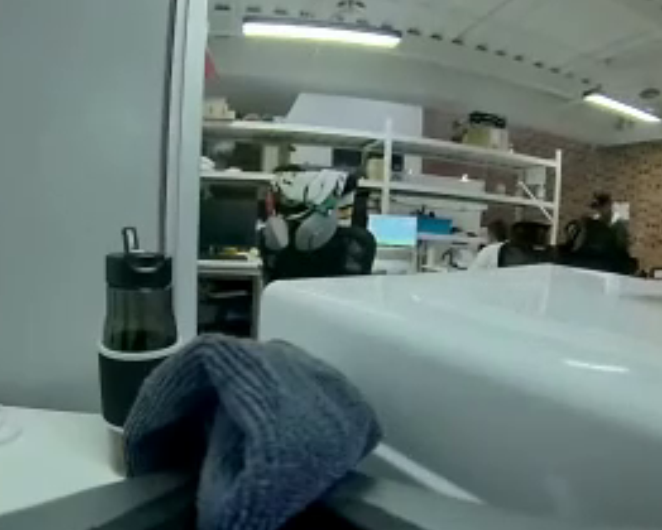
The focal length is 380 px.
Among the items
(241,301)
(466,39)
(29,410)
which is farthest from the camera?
(466,39)

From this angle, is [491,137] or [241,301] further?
[491,137]

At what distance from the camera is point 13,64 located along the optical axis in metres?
0.414

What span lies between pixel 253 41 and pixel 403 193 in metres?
1.998

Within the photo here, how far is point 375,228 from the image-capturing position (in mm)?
2848

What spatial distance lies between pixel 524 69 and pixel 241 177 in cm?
314.0

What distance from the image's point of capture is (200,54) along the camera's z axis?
21.01 inches

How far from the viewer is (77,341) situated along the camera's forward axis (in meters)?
0.502

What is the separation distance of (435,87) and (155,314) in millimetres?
4053

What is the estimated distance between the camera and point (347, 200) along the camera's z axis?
1532mm

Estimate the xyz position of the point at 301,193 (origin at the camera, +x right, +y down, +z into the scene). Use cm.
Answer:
(-10.2, -26.5, 138.8)

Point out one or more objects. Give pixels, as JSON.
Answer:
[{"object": "microwave", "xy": [574, 359]}, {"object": "cloth", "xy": [258, 435]}]

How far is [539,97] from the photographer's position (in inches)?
159.73

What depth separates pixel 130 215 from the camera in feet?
1.711

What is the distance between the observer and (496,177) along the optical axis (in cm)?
428.6

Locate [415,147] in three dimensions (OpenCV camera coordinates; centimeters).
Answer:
(78.0, -105.6, 344.2)

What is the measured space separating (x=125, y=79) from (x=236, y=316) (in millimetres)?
1767

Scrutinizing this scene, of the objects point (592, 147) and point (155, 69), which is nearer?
point (155, 69)
